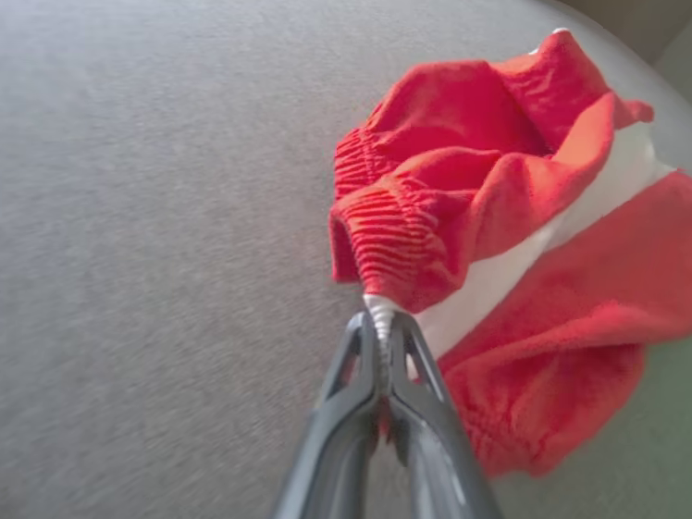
If I'm looking through this camera, how far away is point x=140, y=215, in centimetres? Just the number.
17.2
Which object has the greater depth, point x=554, y=80 or point x=355, y=399?
point x=554, y=80
Distance of point x=140, y=215 relative to point x=554, y=80, in centimetres? Just the number.
18.7
how far apart point x=355, y=399 and point x=664, y=354
Measure in centimetres. Just the number.
22.7
What is the distance between the camera and point x=394, y=56, in centimetres? Just the number.
30.0
Would point x=90, y=97 be more than 10 cm from the camera in this shot? True or false?
true
